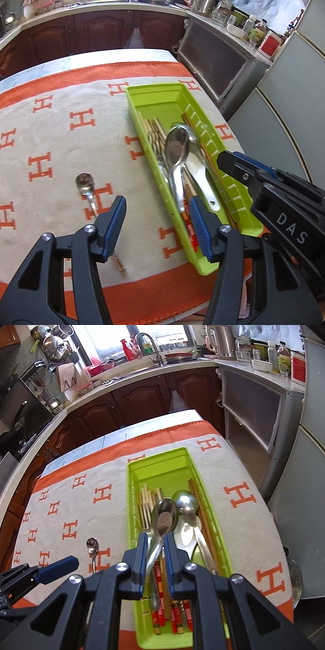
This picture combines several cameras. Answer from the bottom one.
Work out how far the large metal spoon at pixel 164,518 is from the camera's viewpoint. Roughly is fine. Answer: Approximately 8 inches
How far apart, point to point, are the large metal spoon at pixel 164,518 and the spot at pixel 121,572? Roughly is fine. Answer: Approximately 6 inches
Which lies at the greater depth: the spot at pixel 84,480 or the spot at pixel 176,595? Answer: The spot at pixel 84,480
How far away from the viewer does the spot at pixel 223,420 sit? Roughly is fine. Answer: Approximately 42 inches
